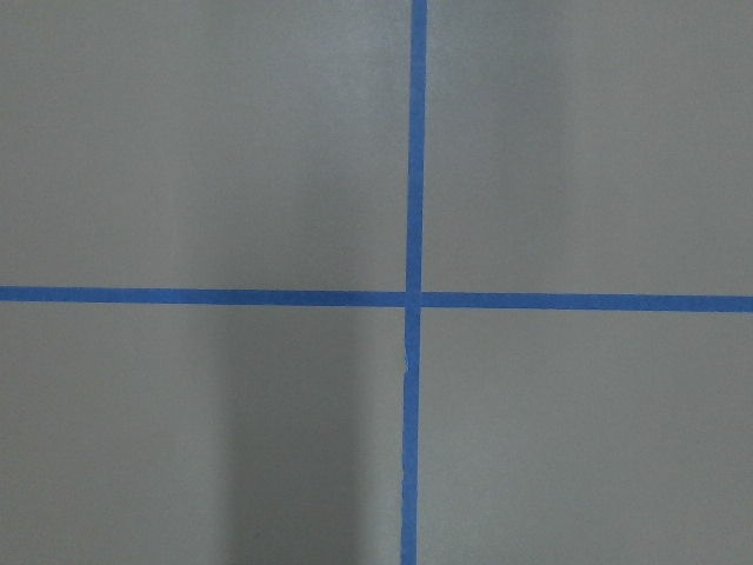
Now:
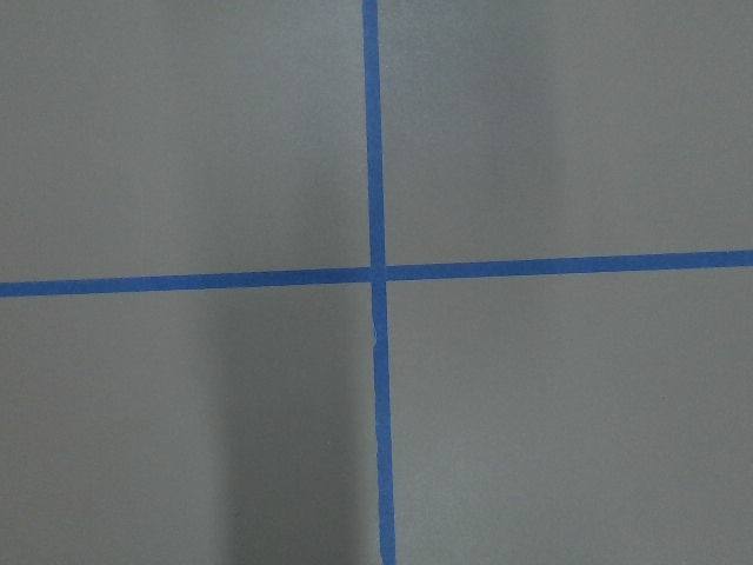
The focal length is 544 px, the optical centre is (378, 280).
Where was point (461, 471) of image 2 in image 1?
[487, 504]
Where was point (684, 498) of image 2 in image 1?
[710, 544]
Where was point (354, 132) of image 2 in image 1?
[396, 153]
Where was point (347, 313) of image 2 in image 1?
[379, 338]
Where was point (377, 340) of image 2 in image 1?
[408, 367]
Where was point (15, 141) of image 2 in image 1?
[45, 141]
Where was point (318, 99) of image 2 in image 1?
[360, 116]
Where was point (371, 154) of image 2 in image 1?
[412, 177]
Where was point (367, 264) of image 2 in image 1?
[402, 288]
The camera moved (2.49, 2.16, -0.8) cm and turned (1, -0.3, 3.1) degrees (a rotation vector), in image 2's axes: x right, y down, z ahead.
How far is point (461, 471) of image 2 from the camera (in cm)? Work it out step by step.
Match in image 1: (487, 504)
Lens distortion: small
Corrected for the turn = (487, 504) rotated by (-1, 0.3, -3.1) degrees = (503, 509)
Disparity in x = 503 - 461 = 42 px
Pixels from centre = 503 - 378 = 125 px
Depth = (focal length * move right - pixels from centre * move ahead) / disparity = (544 * 2.49 - 125 * (-0.8)) / 42 = (1354.56 - (-100)) / 42 = 1454.56 / 42 = 34.6 cm
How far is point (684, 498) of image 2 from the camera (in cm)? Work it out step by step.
Match in image 1: (710, 544)
Lens distortion: small
Corrected for the turn = (710, 544) rotated by (-1, 0.3, -3.1) degrees = (731, 538)
Disparity in x = 731 - 684 = 47 px
Pixels from centre = 731 - 378 = 353 px
Depth = (focal length * move right - pixels from centre * move ahead) / disparity = (544 * 2.49 - 353 * (-0.8)) / 47 = (1354.56 - (-282.4)) / 47 = 1636.96 / 47 = 34.8 cm
